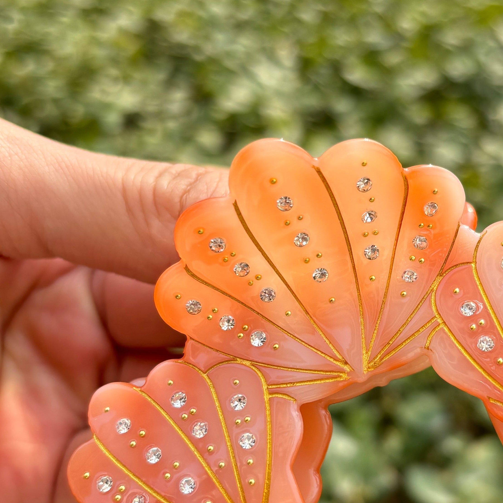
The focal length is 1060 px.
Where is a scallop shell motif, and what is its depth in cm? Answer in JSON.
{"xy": [339, 242], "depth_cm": 18.0}
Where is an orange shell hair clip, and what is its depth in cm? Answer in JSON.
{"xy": [342, 335], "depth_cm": 18.3}
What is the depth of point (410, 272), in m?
0.18
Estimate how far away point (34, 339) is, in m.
0.24
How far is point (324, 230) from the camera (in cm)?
18.0
